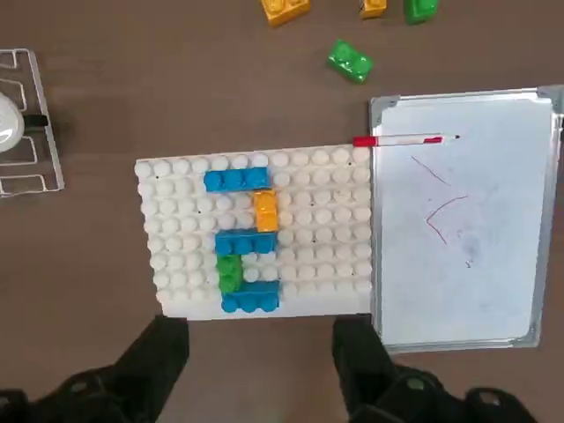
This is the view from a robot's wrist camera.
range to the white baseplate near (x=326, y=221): 55 cm
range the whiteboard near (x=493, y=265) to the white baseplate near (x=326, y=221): 30 cm
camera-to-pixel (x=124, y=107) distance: 56 cm
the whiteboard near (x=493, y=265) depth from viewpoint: 57 cm
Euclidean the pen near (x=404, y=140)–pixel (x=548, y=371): 52 cm
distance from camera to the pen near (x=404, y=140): 53 cm
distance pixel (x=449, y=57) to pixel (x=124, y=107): 52 cm
